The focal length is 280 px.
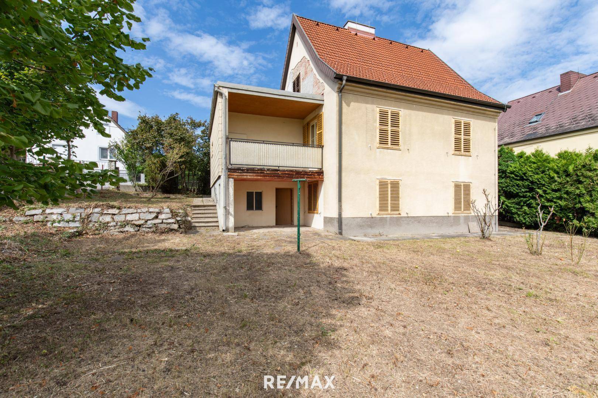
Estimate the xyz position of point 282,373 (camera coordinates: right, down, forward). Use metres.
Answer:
(-0.15, 1.64, 2.64)

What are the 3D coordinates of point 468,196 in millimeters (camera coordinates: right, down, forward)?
(8091, -97, 13383)

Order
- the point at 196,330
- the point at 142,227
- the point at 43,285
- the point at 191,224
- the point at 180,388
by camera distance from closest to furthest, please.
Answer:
1. the point at 180,388
2. the point at 196,330
3. the point at 43,285
4. the point at 142,227
5. the point at 191,224

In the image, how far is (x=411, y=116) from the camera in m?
12.3

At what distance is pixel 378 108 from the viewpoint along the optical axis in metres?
11.8

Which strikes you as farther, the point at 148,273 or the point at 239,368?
the point at 148,273

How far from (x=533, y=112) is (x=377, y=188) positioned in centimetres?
1707

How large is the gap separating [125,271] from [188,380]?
398 cm

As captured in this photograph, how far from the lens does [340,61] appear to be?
12188 millimetres

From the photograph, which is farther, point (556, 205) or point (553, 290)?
point (556, 205)

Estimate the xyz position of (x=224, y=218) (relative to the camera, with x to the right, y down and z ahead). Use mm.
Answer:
(-2976, 775, 11250)

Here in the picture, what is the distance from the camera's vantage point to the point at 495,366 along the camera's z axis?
9.14ft

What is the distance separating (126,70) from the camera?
319 centimetres

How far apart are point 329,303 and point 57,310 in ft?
12.3

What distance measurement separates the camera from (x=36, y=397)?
2234 millimetres

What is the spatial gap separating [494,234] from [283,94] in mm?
11129

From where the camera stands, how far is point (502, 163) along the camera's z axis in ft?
51.3

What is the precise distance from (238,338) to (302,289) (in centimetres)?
177

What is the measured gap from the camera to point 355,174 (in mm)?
11375

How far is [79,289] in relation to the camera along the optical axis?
455 cm

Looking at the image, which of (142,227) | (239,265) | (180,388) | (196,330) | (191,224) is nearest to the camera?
(180,388)

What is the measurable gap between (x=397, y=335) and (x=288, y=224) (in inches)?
461

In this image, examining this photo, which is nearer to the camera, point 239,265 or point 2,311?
point 2,311
